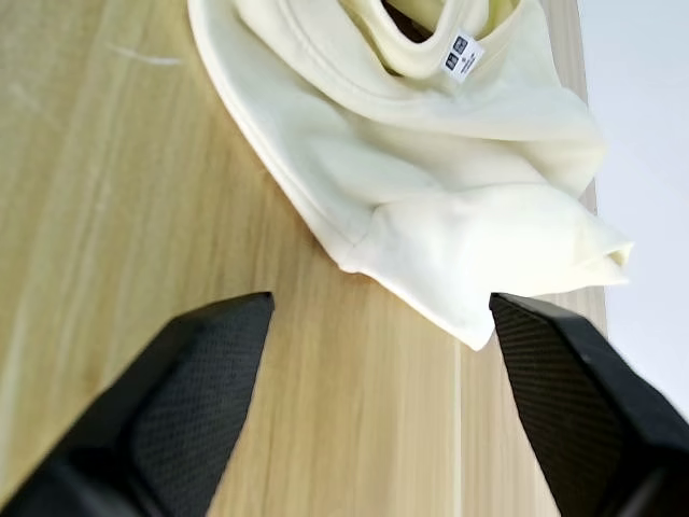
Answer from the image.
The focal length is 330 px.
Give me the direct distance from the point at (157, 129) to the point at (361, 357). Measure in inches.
4.8 inches
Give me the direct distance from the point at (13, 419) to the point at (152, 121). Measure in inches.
3.6 inches
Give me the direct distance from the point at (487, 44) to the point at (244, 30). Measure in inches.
5.5 inches
